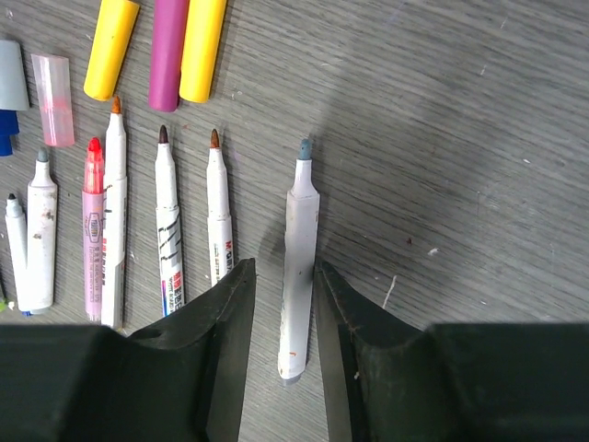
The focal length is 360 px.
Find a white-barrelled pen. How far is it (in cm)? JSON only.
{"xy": [301, 197], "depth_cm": 13.3}
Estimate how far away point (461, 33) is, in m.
0.106
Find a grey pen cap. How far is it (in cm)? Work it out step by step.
Pixel: (15, 94)
Edges: (14, 41), (14, 110)
Span in pixels = 110 - 41 = 69 px
Actual span ≈ 3.0 cm
Distance = focal length · actual span / span in pixels = 360 · 3.0 / 69 = 15.7 cm
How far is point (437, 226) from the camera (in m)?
0.128
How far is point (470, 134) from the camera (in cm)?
11.4
